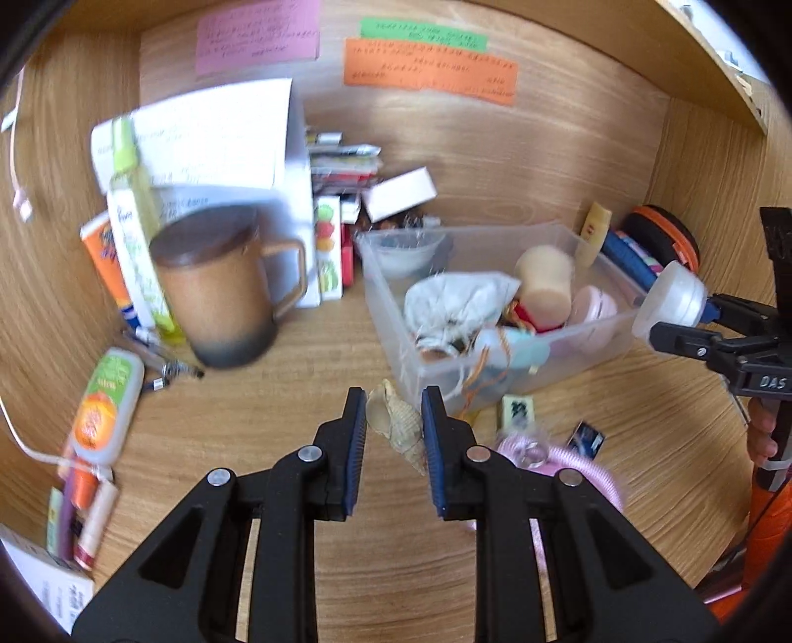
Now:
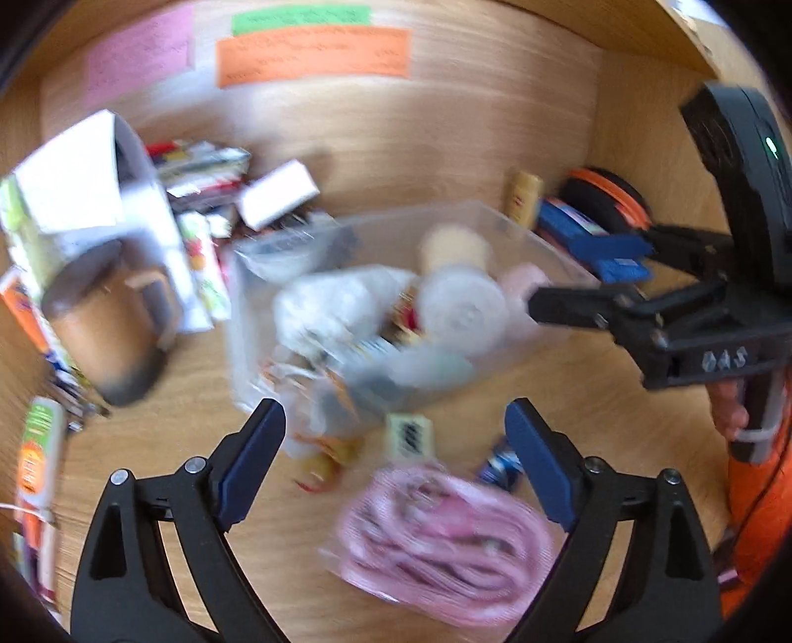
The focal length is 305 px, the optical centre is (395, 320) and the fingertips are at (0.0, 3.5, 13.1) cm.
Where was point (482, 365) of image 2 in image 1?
[566, 365]
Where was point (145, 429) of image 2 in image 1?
[248, 393]
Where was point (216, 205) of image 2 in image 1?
[347, 193]
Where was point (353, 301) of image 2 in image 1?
[485, 297]
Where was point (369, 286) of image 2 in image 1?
[497, 287]
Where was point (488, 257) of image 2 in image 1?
[573, 277]
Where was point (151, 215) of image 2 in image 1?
[290, 190]
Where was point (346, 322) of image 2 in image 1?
[480, 314]
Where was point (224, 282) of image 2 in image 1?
[342, 266]
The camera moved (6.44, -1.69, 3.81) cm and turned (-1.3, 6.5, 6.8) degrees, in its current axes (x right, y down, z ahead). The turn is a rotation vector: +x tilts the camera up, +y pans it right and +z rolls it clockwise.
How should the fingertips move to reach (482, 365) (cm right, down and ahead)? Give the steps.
In image 1: (566, 365)
Lens distortion: too large to triangulate
Depth by eye ~ 20.6 cm
Right of the camera ~ 6.1 cm
Down from the camera ~ 3.2 cm
Offset = (right, down, depth) - fingertips = (6.1, 3.2, 20.6) - (0.0, 3.5, 13.1) = (6.1, -0.3, 7.5) cm
Would closing now pinch that exact spot? no
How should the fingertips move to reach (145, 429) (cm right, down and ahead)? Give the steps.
In image 1: (248, 393)
Lens distortion: too large to triangulate
Depth by eye ~ 16.4 cm
Right of the camera ~ -19.3 cm
Down from the camera ~ 8.4 cm
Offset = (right, down, depth) - fingertips = (-19.3, 8.4, 16.4) - (0.0, 3.5, 13.1) = (-19.3, 4.9, 3.3) cm
Would closing now pinch that exact spot? no
